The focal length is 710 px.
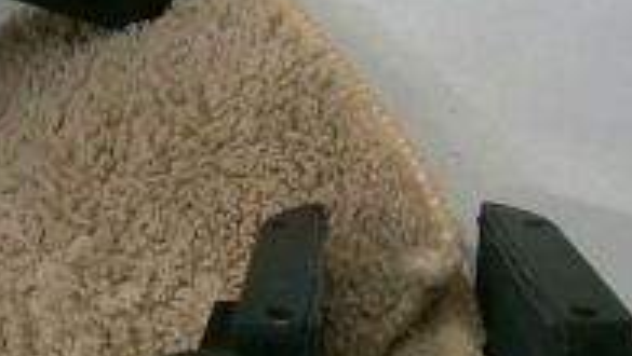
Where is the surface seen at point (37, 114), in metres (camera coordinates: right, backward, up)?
(-0.058, -0.149, 0.013)

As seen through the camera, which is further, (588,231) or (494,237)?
(588,231)

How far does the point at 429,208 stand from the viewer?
3.81 inches

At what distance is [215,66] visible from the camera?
0.134m

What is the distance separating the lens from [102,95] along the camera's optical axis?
5.63 inches

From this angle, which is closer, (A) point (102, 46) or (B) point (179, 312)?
(B) point (179, 312)

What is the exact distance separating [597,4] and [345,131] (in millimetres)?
57

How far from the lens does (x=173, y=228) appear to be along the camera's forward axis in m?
0.114

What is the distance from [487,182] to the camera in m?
0.122

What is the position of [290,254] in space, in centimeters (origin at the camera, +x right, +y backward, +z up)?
(-0.3, -8.4, -0.9)

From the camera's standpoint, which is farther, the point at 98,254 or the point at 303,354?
the point at 98,254

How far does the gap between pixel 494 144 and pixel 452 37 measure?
0.026m

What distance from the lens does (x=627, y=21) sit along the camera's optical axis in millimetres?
127

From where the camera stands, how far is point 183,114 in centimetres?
12.9

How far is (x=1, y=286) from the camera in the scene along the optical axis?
0.395 ft

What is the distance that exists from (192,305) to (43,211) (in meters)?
0.043

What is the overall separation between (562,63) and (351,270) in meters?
0.060

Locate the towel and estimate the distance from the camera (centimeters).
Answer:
(46,231), 12.5 centimeters
